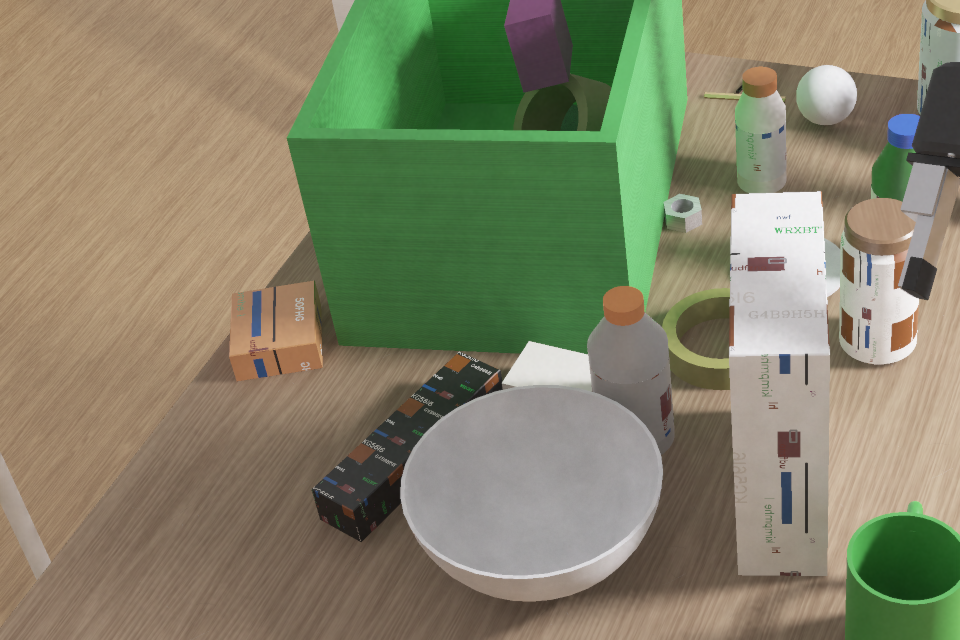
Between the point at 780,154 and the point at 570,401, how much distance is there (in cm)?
38.0

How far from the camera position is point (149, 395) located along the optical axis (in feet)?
8.601

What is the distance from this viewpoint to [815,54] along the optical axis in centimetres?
310.4

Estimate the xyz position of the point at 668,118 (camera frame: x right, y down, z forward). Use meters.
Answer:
(0.173, -0.185, 1.504)

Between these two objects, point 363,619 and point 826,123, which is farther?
point 826,123

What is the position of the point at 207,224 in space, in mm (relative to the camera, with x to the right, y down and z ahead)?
(-490, -172, 2949)

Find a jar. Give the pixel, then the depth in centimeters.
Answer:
[873,282], 126.0 centimeters

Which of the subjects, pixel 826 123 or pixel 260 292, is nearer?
pixel 260 292

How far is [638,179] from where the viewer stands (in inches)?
52.69

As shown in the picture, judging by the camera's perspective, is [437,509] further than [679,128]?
No

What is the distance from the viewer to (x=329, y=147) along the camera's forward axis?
4.200 ft

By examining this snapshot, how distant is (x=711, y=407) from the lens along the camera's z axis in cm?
131.0

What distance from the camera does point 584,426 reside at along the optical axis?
1.246 m

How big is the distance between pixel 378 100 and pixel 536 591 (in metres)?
0.528

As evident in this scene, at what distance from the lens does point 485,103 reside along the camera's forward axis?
1674 millimetres

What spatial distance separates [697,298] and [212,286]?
1574mm

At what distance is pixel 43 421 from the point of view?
2608mm

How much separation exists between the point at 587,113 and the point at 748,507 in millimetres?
458

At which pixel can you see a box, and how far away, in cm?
[779, 383], 104.9 cm
